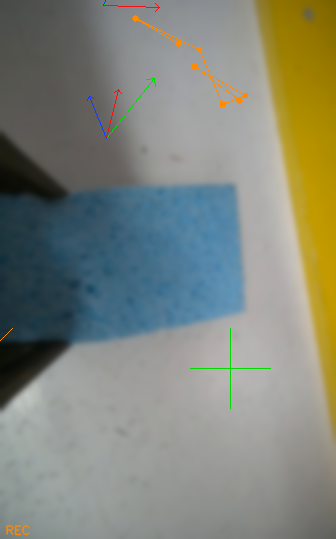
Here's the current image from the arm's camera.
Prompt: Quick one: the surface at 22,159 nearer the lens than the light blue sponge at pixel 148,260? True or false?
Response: true

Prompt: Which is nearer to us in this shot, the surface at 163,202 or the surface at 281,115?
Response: surface at 163,202

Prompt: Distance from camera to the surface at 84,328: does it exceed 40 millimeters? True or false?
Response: true

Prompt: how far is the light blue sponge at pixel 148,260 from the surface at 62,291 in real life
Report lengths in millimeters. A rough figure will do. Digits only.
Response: 40

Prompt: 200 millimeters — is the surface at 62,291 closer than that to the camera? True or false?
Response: true

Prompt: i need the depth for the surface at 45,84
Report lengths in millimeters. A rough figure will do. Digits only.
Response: 117

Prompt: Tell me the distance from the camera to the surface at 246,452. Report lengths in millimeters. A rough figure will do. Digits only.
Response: 144

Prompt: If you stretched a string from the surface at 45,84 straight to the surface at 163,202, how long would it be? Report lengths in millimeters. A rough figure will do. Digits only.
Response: 107

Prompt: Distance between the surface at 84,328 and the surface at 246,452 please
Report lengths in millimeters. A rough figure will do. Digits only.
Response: 155

